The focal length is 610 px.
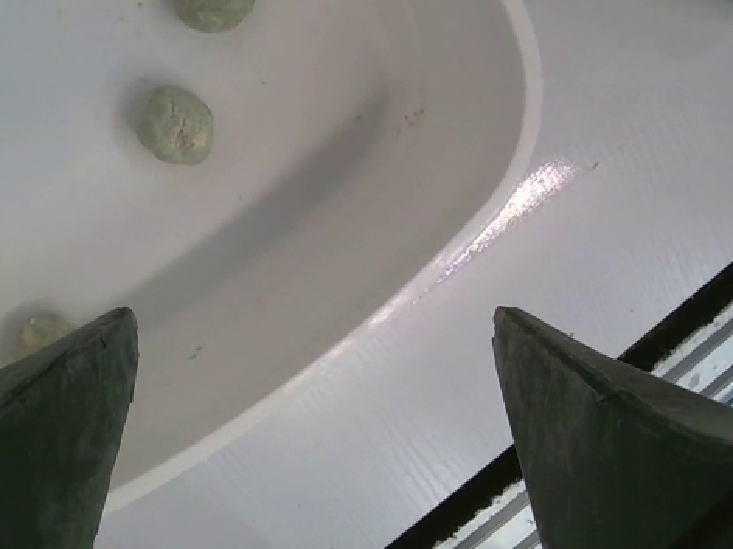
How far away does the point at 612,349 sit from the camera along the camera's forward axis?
0.371 m

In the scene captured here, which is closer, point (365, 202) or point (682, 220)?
point (365, 202)

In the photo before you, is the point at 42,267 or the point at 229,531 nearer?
the point at 42,267

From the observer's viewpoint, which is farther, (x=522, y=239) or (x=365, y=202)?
(x=522, y=239)

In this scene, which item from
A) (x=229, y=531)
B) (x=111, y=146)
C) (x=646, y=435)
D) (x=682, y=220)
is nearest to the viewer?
(x=646, y=435)

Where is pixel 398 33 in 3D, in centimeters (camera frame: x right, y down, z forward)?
(1.4, -10.9, 26.8)

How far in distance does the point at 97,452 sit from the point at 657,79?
33.6 cm

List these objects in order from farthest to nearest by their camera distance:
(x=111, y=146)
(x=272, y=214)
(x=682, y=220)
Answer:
(x=682, y=220), (x=272, y=214), (x=111, y=146)

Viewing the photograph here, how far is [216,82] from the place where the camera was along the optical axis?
257 mm

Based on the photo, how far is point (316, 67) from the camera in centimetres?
27.0

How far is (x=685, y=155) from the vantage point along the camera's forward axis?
35.5 cm

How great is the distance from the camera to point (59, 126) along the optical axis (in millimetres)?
240

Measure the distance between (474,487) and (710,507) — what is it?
0.309 meters

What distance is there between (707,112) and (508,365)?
11.37 inches

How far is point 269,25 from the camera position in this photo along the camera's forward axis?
10.19 inches

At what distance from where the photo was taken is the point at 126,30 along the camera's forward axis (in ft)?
0.788

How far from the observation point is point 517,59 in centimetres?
22.1

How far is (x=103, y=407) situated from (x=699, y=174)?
13.98 inches

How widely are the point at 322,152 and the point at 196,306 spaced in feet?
0.302

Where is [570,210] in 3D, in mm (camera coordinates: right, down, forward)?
(111, -36, 337)

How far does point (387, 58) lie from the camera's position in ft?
0.903

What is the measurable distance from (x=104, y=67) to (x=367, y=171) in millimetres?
124

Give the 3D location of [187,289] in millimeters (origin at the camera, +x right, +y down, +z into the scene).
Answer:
(-83, 7, 274)
